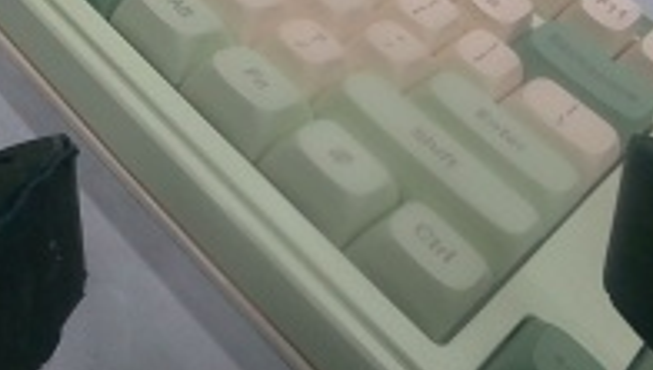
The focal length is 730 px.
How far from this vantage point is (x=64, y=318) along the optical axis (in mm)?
88

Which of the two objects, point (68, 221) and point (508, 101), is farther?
point (508, 101)

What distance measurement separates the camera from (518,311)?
0.445 feet

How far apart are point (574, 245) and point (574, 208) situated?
0.035 feet

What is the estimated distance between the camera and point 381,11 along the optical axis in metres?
0.177

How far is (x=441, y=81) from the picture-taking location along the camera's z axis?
0.159 m

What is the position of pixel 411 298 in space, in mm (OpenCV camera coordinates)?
(14, 19, 127)

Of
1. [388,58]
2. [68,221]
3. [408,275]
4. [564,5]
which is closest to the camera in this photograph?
[68,221]

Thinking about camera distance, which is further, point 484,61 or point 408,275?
point 484,61

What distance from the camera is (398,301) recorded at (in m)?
0.128

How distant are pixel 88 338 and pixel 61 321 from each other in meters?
0.043

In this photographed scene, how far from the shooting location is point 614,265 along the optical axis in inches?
4.09

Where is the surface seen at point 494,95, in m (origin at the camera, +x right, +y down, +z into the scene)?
(0.038, -0.021, 0.168)

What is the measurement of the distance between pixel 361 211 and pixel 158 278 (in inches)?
1.64

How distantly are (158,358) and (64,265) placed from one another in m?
0.047

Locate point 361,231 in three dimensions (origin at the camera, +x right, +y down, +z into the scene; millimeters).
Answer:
(6, 8, 133)

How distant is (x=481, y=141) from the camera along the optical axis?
5.98 inches

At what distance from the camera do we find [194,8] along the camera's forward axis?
0.493 feet

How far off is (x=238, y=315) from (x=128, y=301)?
0.069 feet

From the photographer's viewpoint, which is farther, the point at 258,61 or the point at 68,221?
the point at 258,61

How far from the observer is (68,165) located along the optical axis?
8.7 centimetres

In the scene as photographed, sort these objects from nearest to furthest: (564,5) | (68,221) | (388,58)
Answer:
(68,221) < (388,58) < (564,5)
